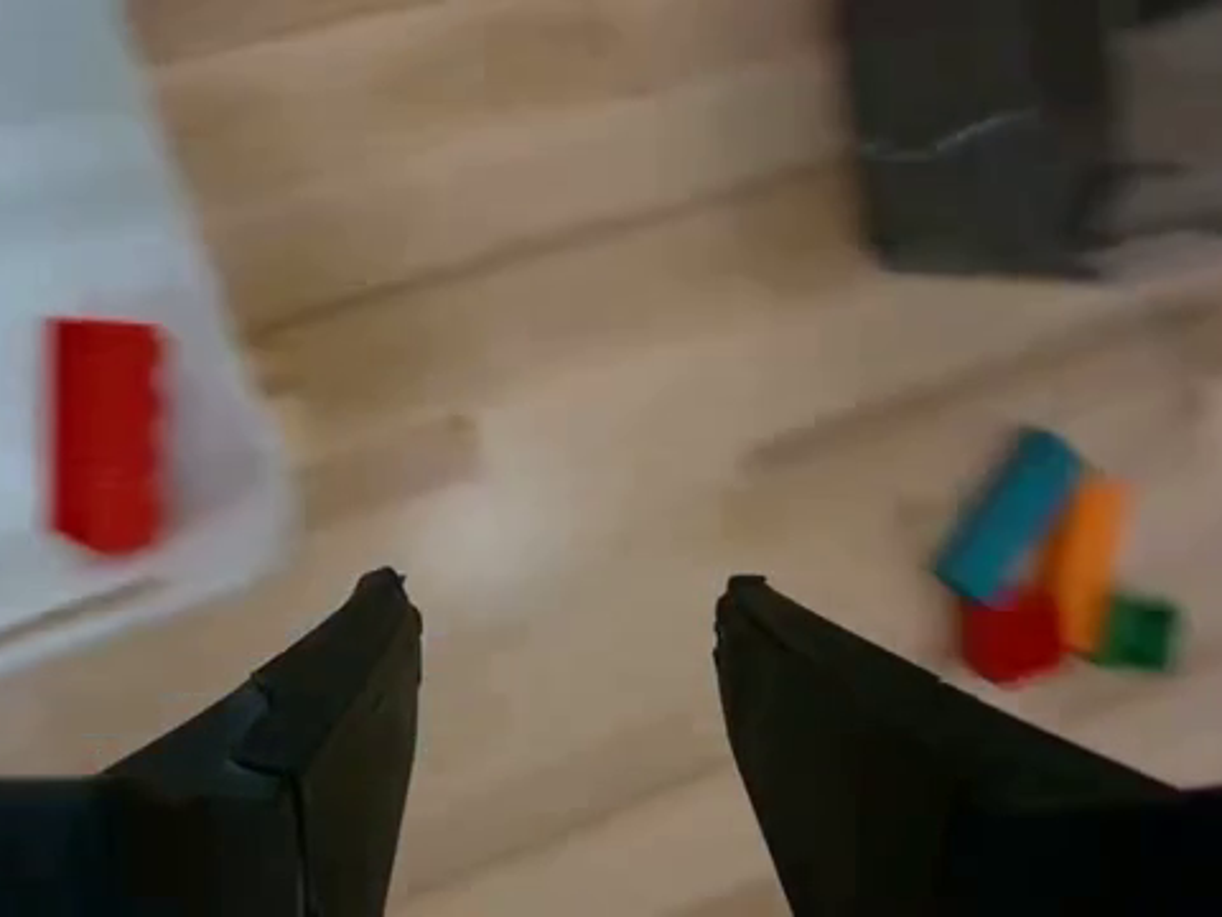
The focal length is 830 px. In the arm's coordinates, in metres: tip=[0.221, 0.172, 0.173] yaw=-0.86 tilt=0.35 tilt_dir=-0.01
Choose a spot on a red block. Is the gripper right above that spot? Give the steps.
Red block: at (1011, 627)
Going straight down, the gripper lands at: (405, 476)
Gap right in the picture ≈ 0.244 m
Gap up in the picture ≈ -0.066 m
Picture right, in the arm's axes = (cos(yaw), sin(yaw)) = (cos(-0.86), sin(-0.86)) = (0.652, -0.758)
Picture up, in the arm's axes = (-sin(yaw), cos(yaw)) = (0.758, 0.652)
Move = gap right * picture right + gap up * picture up = 0.244 * (0.652, -0.758) + (-0.066) * (0.758, 0.652) = (0.109, -0.228) m
Target = tip + move = (0.221, 0.172) + (0.109, -0.228) = (0.330, -0.056) m
Length of the move = sqrt(0.109^2 + (-0.228)^2) = 0.253 m
Lined up (within 0.02 m)? 0.253 >= 0.02, so no
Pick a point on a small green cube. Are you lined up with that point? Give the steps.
Small green cube: at (1141, 622)
Going straight down, the gripper lands at: (405, 476)
Gap right in the picture ≈ 0.305 m
Gap up in the picture ≈ -0.067 m
Picture right, in the arm's axes = (cos(yaw), sin(yaw)) = (cos(-0.86), sin(-0.86)) = (0.652, -0.758)
Picture up, in the arm's axes = (-sin(yaw), cos(yaw)) = (0.758, 0.652)
Move = gap right * picture right + gap up * picture up = 0.305 * (0.652, -0.758) + (-0.067) * (0.758, 0.652) = (0.148, -0.275) m
Target = tip + move = (0.221, 0.172) + (0.148, -0.275) = (0.369, -0.103) m
Length of the move = sqrt(0.148^2 + (-0.275)^2) = 0.312 m
Lined up (within 0.02 m)? 0.312 >= 0.02, so no
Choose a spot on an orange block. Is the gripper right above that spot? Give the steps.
Orange block: at (1080, 556)
Going straight down, the gripper lands at: (405, 476)
Gap right in the picture ≈ 0.279 m
Gap up in the picture ≈ -0.039 m
Picture right, in the arm's axes = (cos(yaw), sin(yaw)) = (cos(-0.86), sin(-0.86)) = (0.652, -0.758)
Picture up, in the arm's axes = (-sin(yaw), cos(yaw)) = (0.758, 0.652)
Move = gap right * picture right + gap up * picture up = 0.279 * (0.652, -0.758) + (-0.039) * (0.758, 0.652) = (0.152, -0.237) m
Target = tip + move = (0.221, 0.172) + (0.152, -0.237) = (0.373, -0.065) m
Length of the move = sqrt(0.152^2 + (-0.237)^2) = 0.282 m
Lined up (within 0.02 m)? 0.282 >= 0.02, so no
